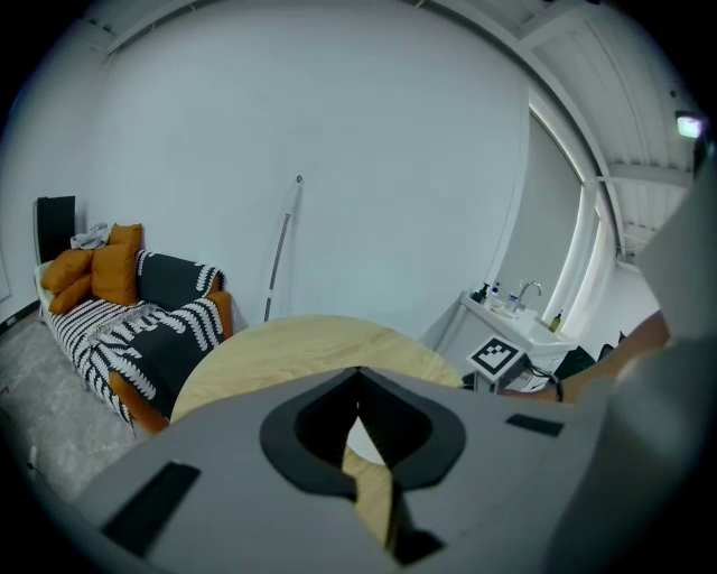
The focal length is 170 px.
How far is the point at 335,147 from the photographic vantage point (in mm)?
606

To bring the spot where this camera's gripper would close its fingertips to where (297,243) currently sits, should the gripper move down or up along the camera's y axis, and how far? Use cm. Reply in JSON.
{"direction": "up", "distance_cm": 24.9}

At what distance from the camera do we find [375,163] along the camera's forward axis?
649 mm

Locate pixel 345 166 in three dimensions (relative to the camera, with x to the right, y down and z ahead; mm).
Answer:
(-55, -521, 642)

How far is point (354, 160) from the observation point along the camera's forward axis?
2.089 ft

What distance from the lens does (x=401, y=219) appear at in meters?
0.750

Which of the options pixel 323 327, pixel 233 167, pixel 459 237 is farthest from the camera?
pixel 459 237

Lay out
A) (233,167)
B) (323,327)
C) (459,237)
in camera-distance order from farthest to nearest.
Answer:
(459,237) > (233,167) > (323,327)

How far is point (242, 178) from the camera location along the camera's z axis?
1.961 feet

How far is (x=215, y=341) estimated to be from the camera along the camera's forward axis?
2.045ft

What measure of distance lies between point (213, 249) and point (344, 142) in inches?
31.64

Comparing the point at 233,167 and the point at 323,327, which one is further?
the point at 233,167

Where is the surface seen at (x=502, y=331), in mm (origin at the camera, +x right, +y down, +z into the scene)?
(679, 212, 642)

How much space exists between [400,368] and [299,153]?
2.879ft

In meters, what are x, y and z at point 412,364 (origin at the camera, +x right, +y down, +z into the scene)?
(0.137, 0.198, 0.393)

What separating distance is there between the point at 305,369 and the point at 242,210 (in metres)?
0.752

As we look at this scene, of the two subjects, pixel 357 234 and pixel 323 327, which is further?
pixel 357 234

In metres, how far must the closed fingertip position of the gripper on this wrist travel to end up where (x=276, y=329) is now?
0.358

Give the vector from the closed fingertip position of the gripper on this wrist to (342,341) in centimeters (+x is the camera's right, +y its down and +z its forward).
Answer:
(-4.9, 8.8, 31.2)

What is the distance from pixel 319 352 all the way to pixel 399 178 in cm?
76.7

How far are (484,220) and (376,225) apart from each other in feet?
2.089

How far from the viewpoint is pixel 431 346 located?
3.496 ft

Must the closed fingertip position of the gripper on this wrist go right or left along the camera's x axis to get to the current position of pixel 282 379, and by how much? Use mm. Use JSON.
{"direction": "left", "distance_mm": 143}

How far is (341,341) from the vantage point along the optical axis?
421 millimetres

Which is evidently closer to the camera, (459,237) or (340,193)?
(340,193)

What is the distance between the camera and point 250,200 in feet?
2.097

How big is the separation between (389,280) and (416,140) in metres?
0.701
